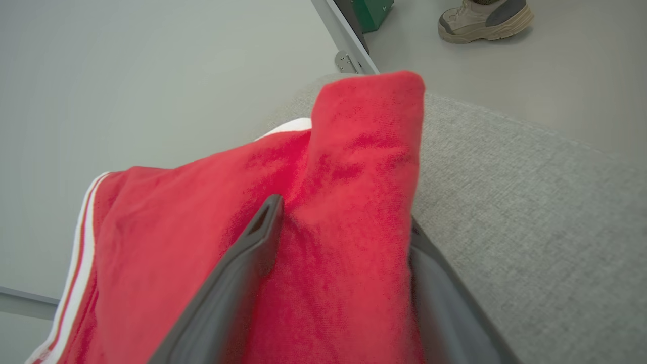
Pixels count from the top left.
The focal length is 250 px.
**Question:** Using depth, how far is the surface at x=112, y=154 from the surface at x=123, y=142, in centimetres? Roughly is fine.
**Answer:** about 3 centimeters

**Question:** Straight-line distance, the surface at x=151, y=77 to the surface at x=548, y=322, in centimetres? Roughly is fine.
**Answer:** about 55 centimeters

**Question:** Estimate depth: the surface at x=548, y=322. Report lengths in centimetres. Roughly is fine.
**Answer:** about 8 centimeters

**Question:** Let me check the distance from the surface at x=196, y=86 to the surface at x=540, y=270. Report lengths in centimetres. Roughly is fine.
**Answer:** about 52 centimeters

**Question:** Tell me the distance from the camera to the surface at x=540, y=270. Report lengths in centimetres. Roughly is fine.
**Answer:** about 9 centimeters

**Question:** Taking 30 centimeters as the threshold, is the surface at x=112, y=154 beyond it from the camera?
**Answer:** yes

